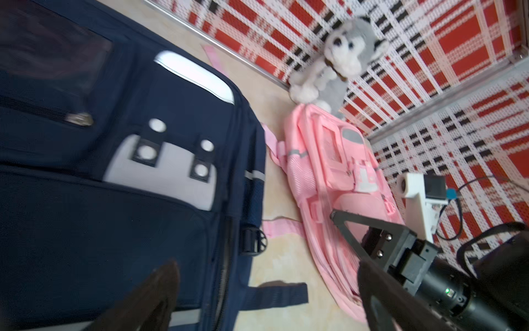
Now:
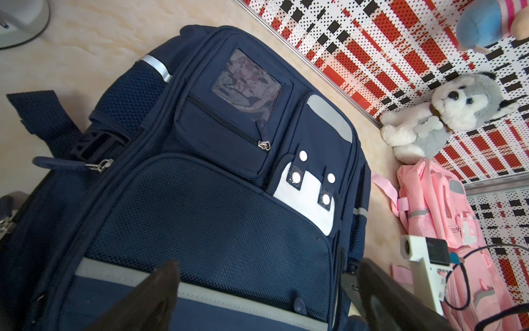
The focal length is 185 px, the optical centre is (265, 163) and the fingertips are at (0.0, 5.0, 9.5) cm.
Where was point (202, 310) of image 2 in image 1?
out of view
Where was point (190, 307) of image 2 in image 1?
out of view
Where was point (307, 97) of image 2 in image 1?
[159, 56]
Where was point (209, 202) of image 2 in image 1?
out of view
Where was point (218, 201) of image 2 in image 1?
out of view
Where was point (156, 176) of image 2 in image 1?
out of view
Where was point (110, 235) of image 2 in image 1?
out of view
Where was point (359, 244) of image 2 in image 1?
[256, 208]
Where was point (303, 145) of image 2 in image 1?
[157, 113]
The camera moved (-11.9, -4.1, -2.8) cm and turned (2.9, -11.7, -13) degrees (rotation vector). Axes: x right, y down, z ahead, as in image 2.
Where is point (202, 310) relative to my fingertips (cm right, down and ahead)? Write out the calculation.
In image 1: out of view, so can't triangulate
Estimated depth: about 14.5 cm
Right of the camera: about -4.9 cm
Down from the camera: about 10.8 cm
From the fingertips = (right, down, depth) - fingertips = (-4.9, 10.8, 14.5) - (0.0, 5.0, 9.5) = (-4.9, 5.8, 5.0) cm
Is that point where the fingertips would close? no
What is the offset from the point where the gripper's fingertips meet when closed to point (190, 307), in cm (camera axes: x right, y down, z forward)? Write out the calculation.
In image 1: out of view, so can't triangulate
Estimated depth: about 14.1 cm
Right of the camera: about -5.7 cm
Down from the camera: about 10.3 cm
From the fingertips = (right, down, depth) - fingertips = (-5.7, 10.3, 14.1) - (0.0, 5.0, 9.5) = (-5.7, 5.3, 4.6) cm
Is that point where the fingertips would close? no
